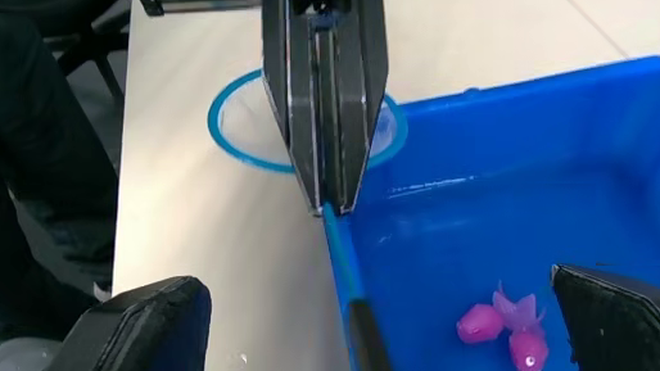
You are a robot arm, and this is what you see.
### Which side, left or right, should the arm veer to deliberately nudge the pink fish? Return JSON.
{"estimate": "right"}

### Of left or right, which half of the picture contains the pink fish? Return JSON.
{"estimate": "right"}

